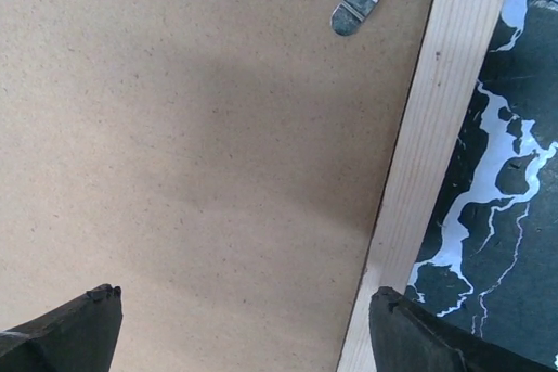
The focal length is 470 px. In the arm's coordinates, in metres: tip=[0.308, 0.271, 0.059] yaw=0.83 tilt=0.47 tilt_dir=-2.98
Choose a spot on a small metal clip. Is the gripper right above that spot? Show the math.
Small metal clip: at (352, 3)
Going straight down, the gripper lands at: (283, 232)
Error right in the image: about 0.019 m
Error up in the image: about 0.081 m
Image right, in the arm's axes = (cos(yaw), sin(yaw)) = (cos(0.83), sin(0.83)) = (0.675, 0.738)
Image up, in the arm's axes = (-sin(yaw), cos(yaw)) = (-0.738, 0.675)
Move = error right * image right + error up * image up = 0.019 * (0.675, 0.738) + 0.081 * (-0.738, 0.675) = (-0.047, 0.069) m
New position = tip + move = (0.308, 0.271) + (-0.047, 0.069) = (0.261, 0.340) m
Distance to move = sqrt((-0.047)^2 + 0.069^2) = 0.083 m
Lined up (within 0.02 m)? 0.083 >= 0.02, so no
